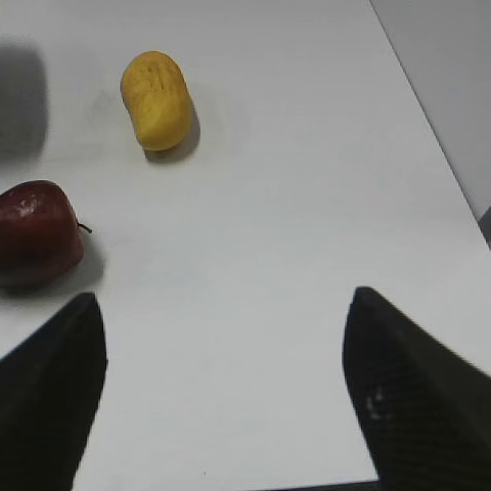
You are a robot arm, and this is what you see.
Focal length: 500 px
What's the approach distance from the fingertips to the red apple? (in m) Answer: Roughly 0.221 m.
On which side, left or right, of the fingers is the red apple? Answer: From what I can see, left.
how far do the fingers have to go forward to get to the mango
(in m) Answer: 0.373 m in the pointing direction.
